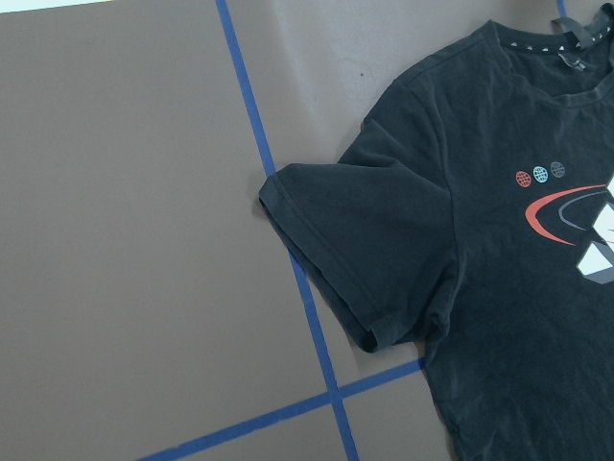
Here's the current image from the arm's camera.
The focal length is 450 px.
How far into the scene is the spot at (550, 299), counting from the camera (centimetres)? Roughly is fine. 44 cm
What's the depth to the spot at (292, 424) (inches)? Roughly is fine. 15 in
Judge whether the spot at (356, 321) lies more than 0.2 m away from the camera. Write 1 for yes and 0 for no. 1
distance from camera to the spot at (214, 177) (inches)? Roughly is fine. 16 in
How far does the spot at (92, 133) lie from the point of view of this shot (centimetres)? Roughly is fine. 39 cm
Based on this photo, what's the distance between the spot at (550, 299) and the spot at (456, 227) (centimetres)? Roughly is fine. 12 cm
